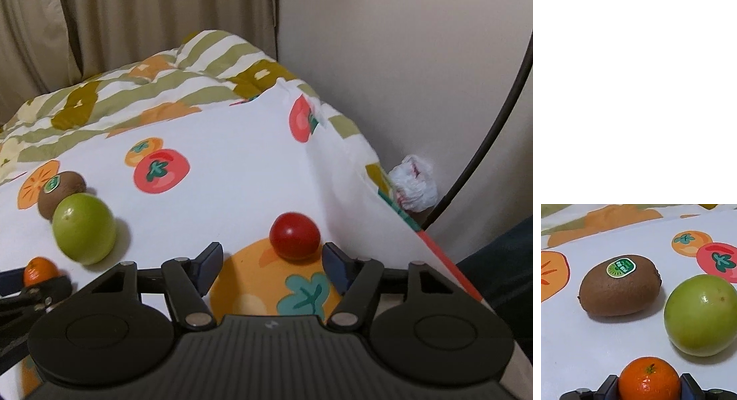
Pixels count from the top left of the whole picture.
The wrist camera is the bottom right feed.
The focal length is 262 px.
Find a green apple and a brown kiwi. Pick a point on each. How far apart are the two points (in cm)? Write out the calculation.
Green apple: at (703, 315), depth ~ 15.5 cm
Brown kiwi: at (620, 285), depth ~ 18.7 cm
Offset in the image plane ~ 5.8 cm
Depth offset = 18.7 - 15.5 = 3.2 cm
Total distance = sqrt(offset in the image plane**2 + depth offset**2) = sqrt(5.8**2 + 3.2**2) = 6.6 cm
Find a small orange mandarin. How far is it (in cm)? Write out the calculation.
Position in the image: (649, 387)
Edges: (618, 391), (680, 384)
Size in the image = sqrt((680 - 618)**2 + (391 - 384)**2) = 62 px
Real size ~ 3.4 cm
Depth = focal length * real size / size in the image = 262 * 3.4 / 62 = 14.4 cm
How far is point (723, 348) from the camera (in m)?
0.17
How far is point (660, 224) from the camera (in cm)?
30.0
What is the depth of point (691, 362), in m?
0.18
